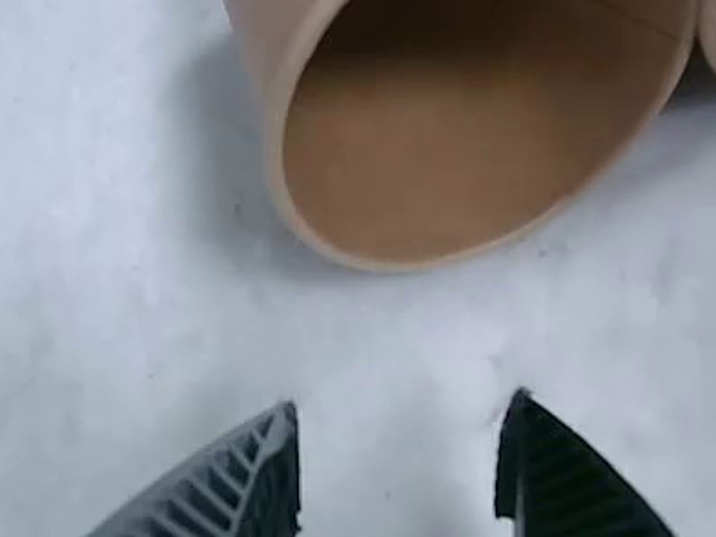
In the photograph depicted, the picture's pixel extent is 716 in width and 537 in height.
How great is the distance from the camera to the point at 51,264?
0.187 m

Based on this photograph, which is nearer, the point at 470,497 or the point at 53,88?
the point at 470,497

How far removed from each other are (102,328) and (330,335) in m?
0.052

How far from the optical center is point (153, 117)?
0.194m

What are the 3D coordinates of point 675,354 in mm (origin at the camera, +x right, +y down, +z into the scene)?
(57, 15, 150)

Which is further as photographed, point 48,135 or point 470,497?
point 48,135

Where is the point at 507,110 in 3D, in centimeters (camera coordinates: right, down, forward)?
(3.1, -3.3, 17.2)

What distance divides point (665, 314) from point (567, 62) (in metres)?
0.053

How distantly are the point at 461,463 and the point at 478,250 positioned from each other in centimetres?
4.1

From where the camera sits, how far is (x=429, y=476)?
14.9cm

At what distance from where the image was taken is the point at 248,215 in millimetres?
179

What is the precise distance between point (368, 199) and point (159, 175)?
0.053 metres

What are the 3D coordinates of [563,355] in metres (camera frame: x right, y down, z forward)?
(0.038, 0.016, 0.154)

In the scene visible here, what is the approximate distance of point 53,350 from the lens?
17.8cm

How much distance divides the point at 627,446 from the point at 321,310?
62 millimetres

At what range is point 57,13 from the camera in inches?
8.46

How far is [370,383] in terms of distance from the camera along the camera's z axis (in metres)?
0.158

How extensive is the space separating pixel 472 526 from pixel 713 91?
0.319 ft

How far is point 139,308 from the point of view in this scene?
177 millimetres

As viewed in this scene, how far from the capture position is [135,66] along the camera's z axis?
0.202 meters
